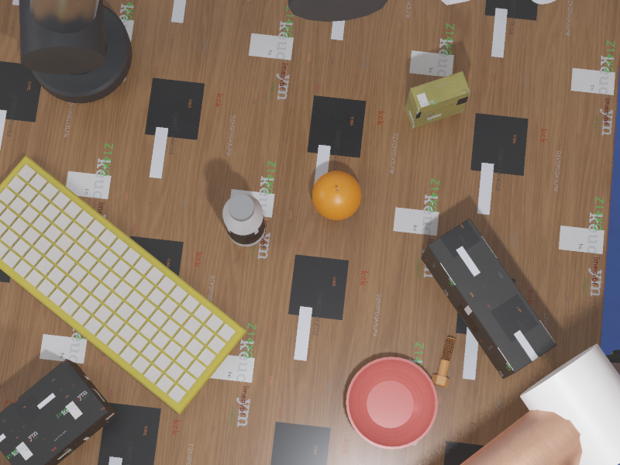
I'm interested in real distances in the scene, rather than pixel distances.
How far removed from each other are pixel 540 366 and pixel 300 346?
0.974 ft

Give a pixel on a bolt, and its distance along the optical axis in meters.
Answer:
(444, 365), 1.530 meters

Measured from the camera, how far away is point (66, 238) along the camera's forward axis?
1.558m

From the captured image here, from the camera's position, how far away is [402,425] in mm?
1527

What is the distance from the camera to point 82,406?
4.808ft

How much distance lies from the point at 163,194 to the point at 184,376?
0.763 ft

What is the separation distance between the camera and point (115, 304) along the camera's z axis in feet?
5.059

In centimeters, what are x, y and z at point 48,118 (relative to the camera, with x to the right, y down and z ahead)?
(-33.4, -14.6, 160.5)

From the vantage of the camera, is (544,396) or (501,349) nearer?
(544,396)

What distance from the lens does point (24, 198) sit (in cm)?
156.7

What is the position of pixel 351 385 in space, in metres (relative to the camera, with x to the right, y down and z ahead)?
(0.050, 0.183, 1.504)

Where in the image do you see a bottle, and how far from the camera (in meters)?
(244, 219), 1.455 meters

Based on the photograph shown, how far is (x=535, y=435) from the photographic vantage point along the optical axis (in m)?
1.194

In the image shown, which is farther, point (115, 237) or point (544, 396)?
point (115, 237)

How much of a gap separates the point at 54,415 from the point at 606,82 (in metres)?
0.805

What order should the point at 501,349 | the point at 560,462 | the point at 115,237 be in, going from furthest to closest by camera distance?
the point at 115,237 → the point at 501,349 → the point at 560,462

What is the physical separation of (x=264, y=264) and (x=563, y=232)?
37.8 cm

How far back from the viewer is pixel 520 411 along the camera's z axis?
60.43 inches

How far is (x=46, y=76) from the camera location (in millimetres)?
1579
